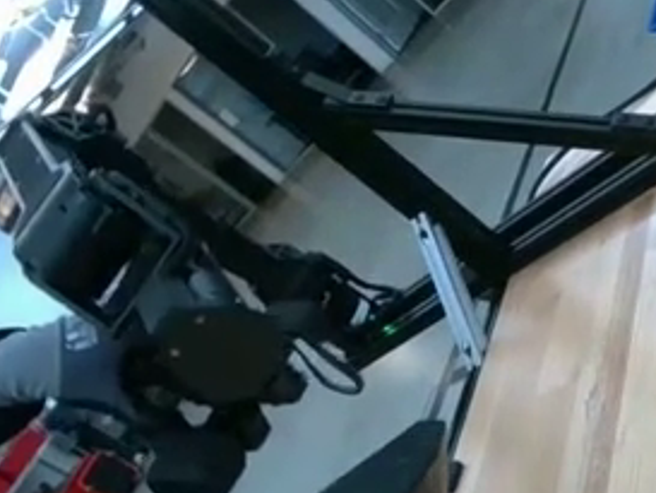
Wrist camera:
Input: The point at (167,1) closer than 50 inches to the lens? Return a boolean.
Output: True
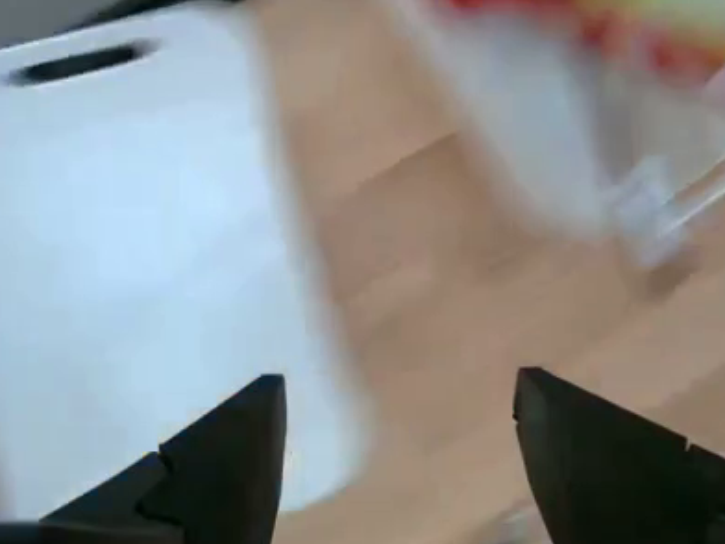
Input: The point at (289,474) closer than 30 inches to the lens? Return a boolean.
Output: True
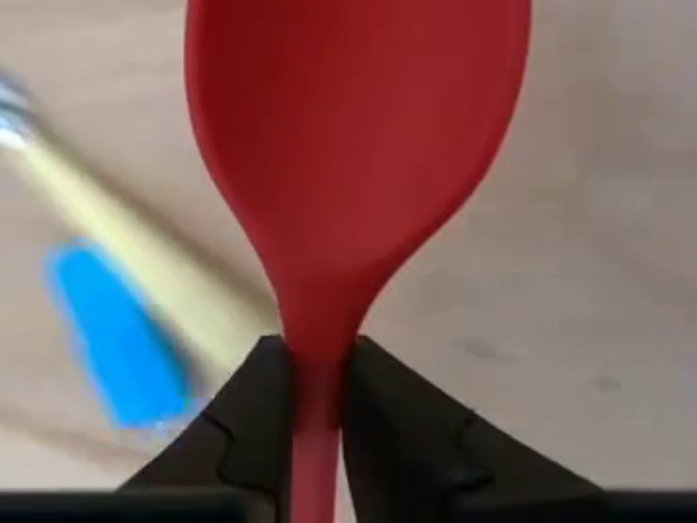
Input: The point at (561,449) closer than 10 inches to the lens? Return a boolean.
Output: True
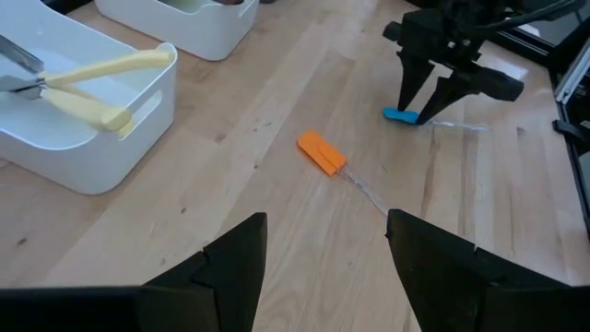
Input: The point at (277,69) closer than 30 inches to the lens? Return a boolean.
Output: True
